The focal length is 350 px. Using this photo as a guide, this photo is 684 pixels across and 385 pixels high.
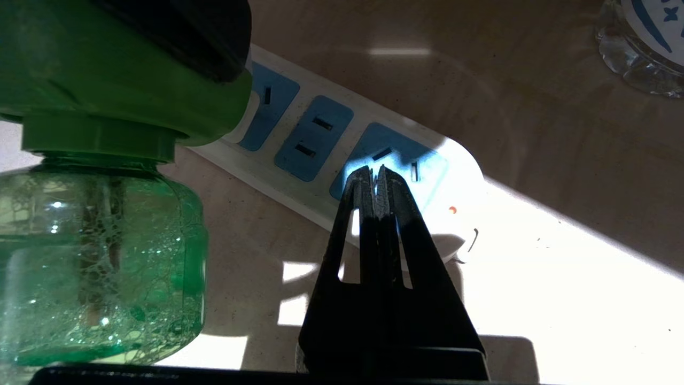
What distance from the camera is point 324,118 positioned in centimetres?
13.3

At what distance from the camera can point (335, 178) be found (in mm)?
127

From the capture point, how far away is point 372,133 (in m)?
0.128

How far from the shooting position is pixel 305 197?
0.421 ft

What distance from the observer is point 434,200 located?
12.2 centimetres

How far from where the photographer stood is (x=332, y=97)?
135 millimetres

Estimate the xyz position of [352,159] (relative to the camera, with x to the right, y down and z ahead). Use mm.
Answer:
(4, -13, 127)

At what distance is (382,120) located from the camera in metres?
0.129

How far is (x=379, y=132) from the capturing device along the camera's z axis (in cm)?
12.8

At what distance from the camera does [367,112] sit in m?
0.131
